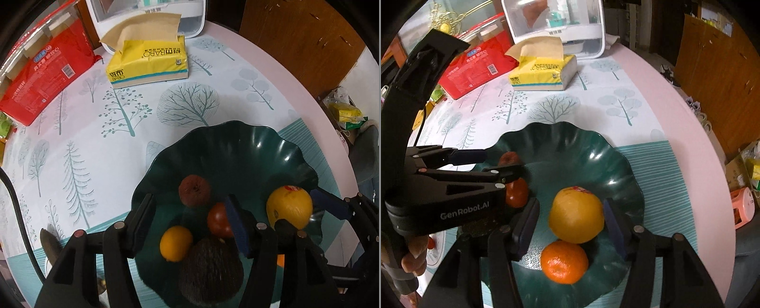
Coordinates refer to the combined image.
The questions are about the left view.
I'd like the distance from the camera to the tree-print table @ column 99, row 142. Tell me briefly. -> The depth is 7.3 inches.
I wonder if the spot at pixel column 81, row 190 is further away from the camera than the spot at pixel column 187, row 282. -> yes
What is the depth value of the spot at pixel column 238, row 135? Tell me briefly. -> It's roughly 6.4 inches from the lens.
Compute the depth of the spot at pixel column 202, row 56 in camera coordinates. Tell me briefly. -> The spot at pixel column 202, row 56 sits about 9.7 inches away.
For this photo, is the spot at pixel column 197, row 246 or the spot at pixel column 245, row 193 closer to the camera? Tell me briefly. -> The spot at pixel column 197, row 246, by the look of it.
